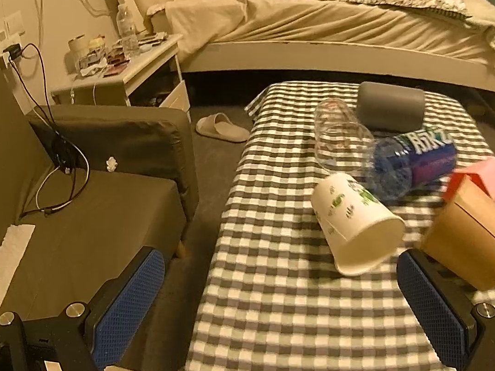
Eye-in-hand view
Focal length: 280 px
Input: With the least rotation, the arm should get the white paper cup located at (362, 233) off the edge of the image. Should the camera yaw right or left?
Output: left
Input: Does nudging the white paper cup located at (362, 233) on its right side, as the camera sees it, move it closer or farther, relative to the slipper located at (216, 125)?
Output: closer
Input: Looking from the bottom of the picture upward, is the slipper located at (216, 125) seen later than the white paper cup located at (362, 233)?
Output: yes
